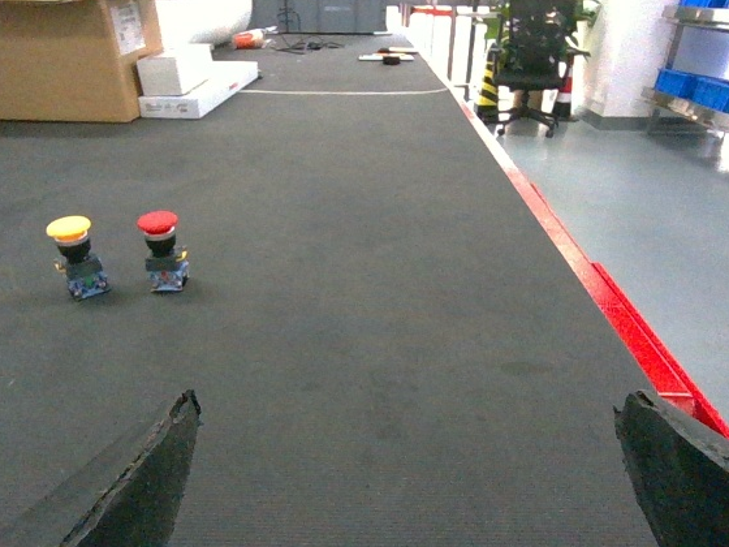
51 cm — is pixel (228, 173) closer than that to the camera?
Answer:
no
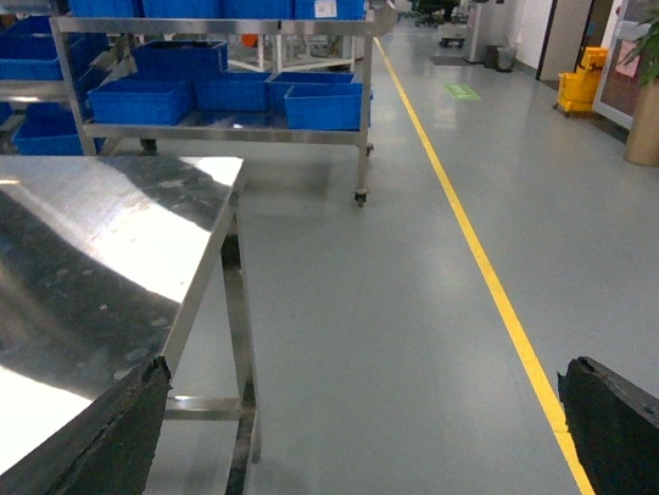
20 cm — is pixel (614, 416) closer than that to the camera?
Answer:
yes
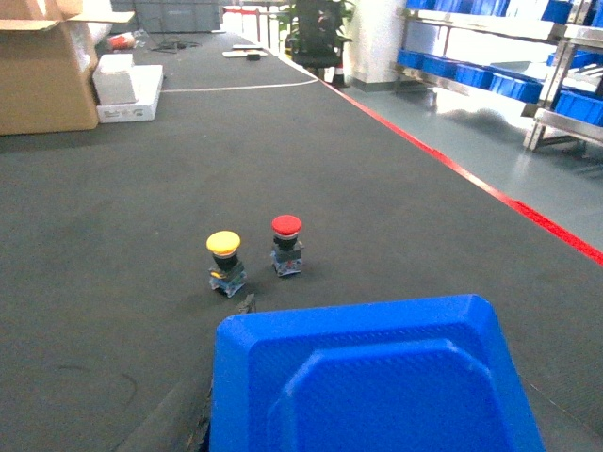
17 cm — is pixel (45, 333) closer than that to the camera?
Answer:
no
